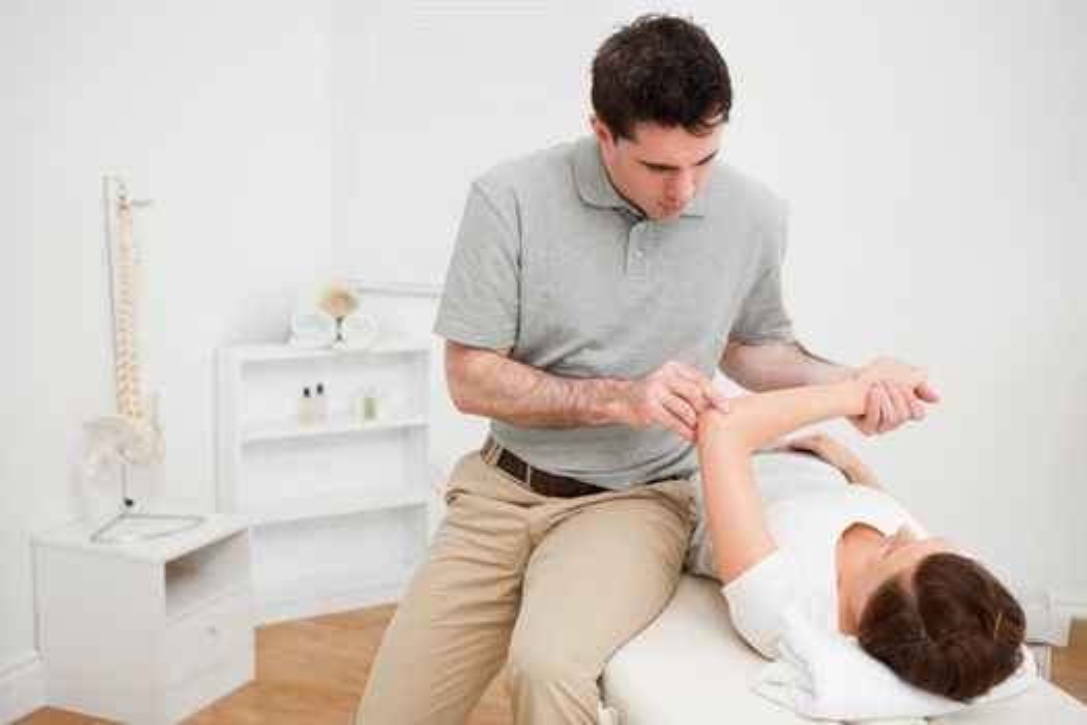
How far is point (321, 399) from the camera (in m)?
3.102
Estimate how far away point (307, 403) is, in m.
3.070
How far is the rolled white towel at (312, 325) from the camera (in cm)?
304.7
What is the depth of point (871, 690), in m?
1.252
